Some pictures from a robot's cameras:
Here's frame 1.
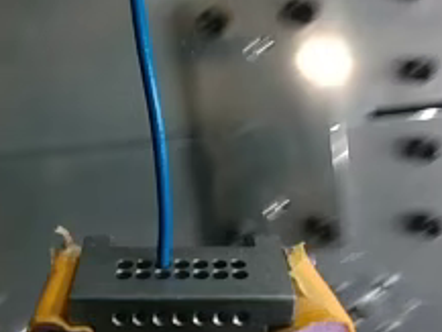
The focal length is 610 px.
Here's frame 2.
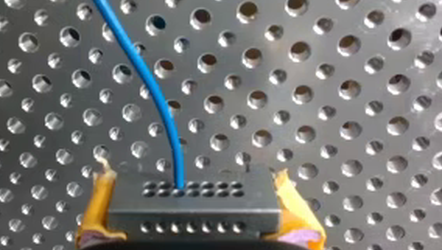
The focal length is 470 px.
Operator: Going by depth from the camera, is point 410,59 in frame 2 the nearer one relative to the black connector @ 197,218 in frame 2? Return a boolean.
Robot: False
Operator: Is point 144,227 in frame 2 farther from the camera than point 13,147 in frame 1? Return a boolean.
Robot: False
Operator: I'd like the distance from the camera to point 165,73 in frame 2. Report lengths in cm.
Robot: 21.7 cm
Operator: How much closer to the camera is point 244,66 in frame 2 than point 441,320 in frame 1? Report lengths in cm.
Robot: 4.4 cm
